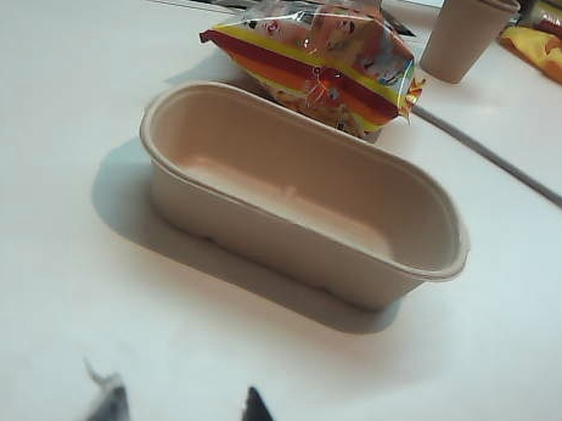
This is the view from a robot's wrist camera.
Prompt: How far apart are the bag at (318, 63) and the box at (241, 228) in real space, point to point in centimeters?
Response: 18.1 centimetres

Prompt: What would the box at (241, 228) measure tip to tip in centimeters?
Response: 17.6 centimetres

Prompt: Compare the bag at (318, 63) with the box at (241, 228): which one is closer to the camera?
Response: the box

